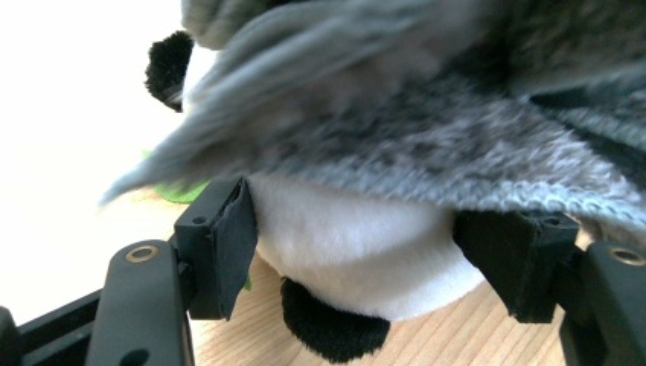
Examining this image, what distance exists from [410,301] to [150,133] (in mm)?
153

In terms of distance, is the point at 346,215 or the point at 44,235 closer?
the point at 346,215

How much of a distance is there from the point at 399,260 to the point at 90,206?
13.5cm

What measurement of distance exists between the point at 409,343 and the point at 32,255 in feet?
0.53

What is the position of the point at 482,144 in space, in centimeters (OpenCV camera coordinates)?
(3.5, -0.9, 7.2)

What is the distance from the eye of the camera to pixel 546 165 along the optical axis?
0.239ft

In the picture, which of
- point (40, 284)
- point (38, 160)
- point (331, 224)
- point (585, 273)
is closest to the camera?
point (585, 273)

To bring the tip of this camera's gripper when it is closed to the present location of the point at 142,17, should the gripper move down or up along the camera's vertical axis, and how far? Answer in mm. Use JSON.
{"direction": "up", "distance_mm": 120}

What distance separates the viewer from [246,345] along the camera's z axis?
0.13 m

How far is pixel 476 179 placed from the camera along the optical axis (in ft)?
0.24

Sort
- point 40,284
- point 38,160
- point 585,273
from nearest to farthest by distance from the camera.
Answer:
point 585,273
point 40,284
point 38,160

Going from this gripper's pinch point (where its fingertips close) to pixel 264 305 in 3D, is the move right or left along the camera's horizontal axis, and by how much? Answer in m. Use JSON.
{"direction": "left", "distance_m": 0.035}

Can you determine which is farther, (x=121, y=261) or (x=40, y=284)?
(x=40, y=284)

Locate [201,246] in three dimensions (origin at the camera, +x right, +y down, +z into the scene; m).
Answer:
(-0.025, 0.013, 0.069)

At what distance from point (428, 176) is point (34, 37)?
0.23 meters

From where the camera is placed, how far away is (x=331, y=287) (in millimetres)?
91

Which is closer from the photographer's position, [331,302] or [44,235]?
[331,302]

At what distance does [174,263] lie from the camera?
0.07m

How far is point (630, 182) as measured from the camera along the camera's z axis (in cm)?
7.2

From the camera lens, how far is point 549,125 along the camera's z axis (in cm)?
7.2

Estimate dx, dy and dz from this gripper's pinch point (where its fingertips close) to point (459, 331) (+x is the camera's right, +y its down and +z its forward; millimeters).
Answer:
(58, 66, 49)

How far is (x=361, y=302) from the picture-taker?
92mm

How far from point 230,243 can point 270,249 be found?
0.062 feet

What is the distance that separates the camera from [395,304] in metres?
0.09

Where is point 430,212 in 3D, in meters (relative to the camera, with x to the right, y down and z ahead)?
(0.027, 0.007, 0.083)

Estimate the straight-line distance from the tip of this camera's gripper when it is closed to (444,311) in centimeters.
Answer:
9.3
